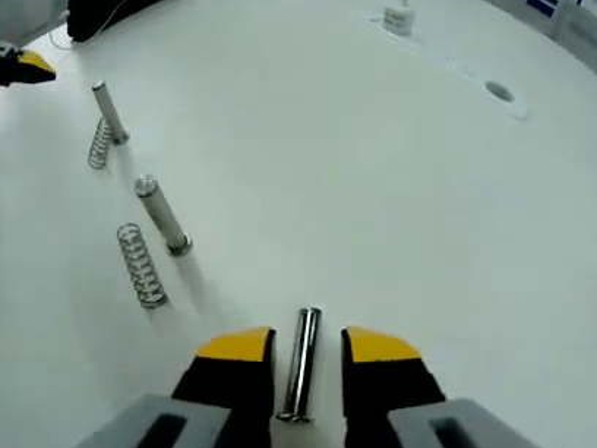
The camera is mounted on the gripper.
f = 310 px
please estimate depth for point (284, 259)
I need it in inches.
Somewhere near 6.8 in.

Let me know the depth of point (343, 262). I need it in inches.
6.8 in from the camera.

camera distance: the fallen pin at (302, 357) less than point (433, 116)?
yes

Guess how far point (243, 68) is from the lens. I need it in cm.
I'd say 28.1 cm.

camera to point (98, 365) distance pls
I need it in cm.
Roughly 13.2 cm from the viewpoint.

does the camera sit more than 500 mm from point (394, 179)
no

